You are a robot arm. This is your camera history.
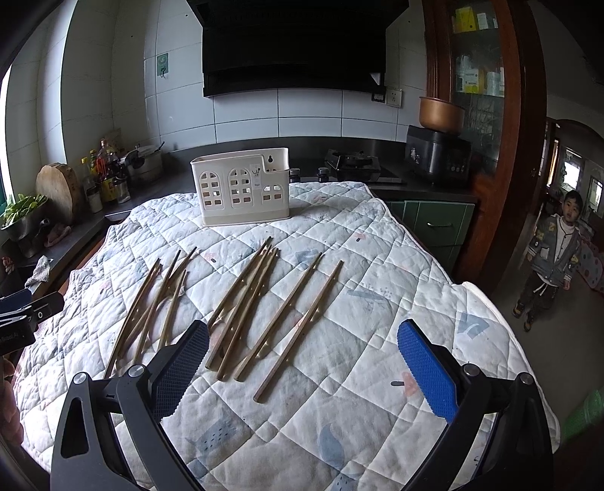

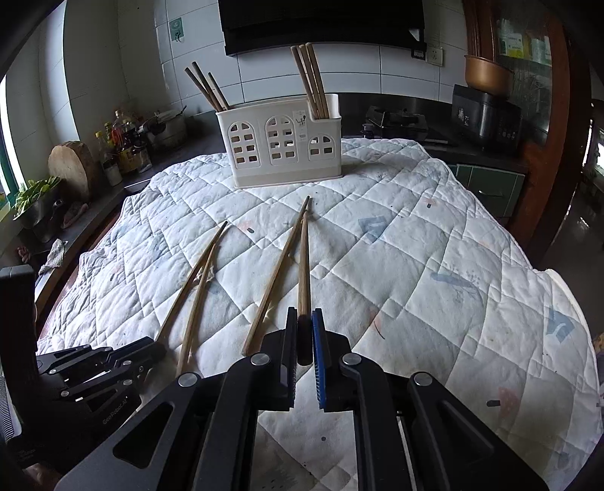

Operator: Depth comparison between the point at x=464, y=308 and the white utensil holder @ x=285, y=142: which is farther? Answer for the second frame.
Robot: the white utensil holder @ x=285, y=142
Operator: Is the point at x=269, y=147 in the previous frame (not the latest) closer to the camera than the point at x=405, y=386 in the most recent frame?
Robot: no
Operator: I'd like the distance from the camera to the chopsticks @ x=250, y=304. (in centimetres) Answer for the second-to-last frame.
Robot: 28.2 centimetres
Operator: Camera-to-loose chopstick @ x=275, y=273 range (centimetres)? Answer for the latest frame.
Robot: 22.9 centimetres
